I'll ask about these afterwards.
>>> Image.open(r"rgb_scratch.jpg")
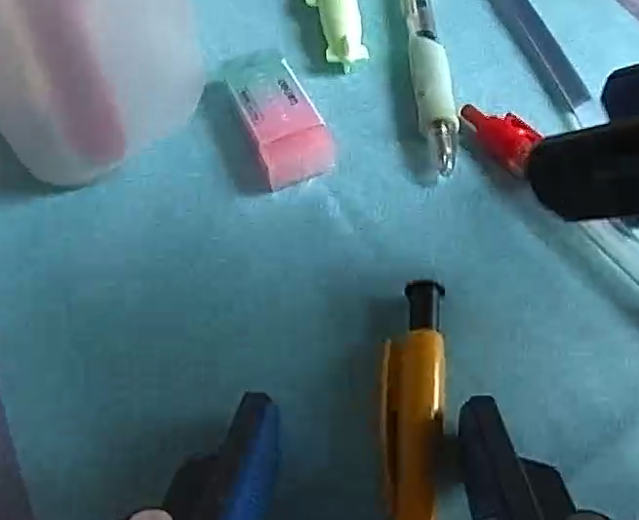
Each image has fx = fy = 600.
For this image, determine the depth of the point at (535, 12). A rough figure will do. As far as I can tell, the point at (535, 12) is 8 in from the camera.
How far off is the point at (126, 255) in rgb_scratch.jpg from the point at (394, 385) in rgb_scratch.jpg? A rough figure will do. Straight-line distance, the point at (394, 385) in rgb_scratch.jpg to the point at (126, 255) in rgb_scratch.jpg: 3 in.
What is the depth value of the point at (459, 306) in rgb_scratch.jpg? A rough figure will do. Seen from the camera, the point at (459, 306) in rgb_scratch.jpg lies at a depth of 6 in.
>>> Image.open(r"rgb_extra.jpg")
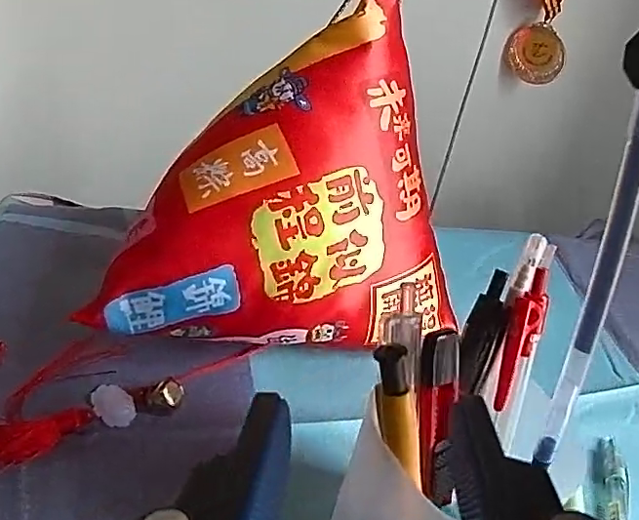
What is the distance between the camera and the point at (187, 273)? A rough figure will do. In camera coordinates, the point at (187, 273) has a depth of 9 in.
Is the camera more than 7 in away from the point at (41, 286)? yes
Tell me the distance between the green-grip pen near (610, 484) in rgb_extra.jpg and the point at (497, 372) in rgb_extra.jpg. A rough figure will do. The estimated distance from the point at (497, 372) in rgb_extra.jpg to the green-grip pen near (610, 484) in rgb_extra.jpg is 6 in.
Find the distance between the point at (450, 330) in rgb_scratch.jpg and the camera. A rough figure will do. The z-distance from the camera to the point at (450, 330) in rgb_scratch.jpg is 5 in.
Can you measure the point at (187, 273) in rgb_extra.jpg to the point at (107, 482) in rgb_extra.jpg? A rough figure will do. The estimated distance from the point at (107, 482) in rgb_extra.jpg to the point at (187, 273) in rgb_extra.jpg is 4 in.
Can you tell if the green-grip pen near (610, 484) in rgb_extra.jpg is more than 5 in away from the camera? yes
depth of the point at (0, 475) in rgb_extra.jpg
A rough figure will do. Looking through the camera, the point at (0, 475) in rgb_extra.jpg is about 9 in away.
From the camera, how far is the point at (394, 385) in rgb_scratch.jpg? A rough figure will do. The point at (394, 385) in rgb_scratch.jpg sits 5 in from the camera.
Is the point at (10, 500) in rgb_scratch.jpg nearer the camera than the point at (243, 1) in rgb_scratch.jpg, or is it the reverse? Of the point at (10, 500) in rgb_scratch.jpg and the point at (243, 1) in rgb_scratch.jpg, nearest the camera position is the point at (10, 500) in rgb_scratch.jpg.
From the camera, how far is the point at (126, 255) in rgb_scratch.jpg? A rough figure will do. The z-distance from the camera to the point at (126, 255) in rgb_scratch.jpg is 6 in.
